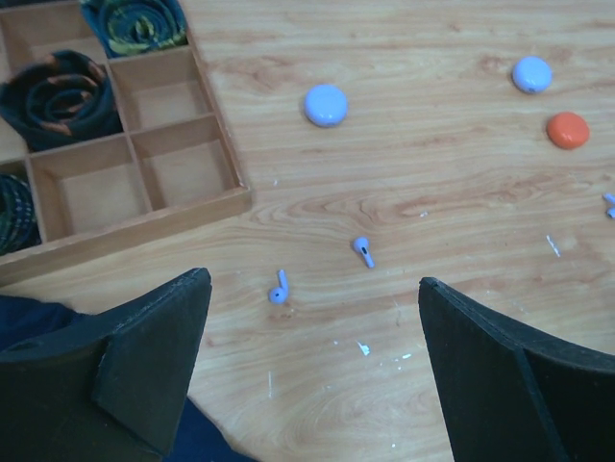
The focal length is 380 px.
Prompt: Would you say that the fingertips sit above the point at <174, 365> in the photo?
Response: Yes

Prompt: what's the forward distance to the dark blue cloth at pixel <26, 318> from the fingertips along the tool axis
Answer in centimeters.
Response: 5.6cm

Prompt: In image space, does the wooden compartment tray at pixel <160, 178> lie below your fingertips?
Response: No

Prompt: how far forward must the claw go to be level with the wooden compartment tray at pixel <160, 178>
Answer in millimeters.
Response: 202mm

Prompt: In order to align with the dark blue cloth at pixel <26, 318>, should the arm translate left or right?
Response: Left

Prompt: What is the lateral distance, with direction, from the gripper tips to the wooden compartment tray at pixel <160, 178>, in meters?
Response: 0.159m to the left

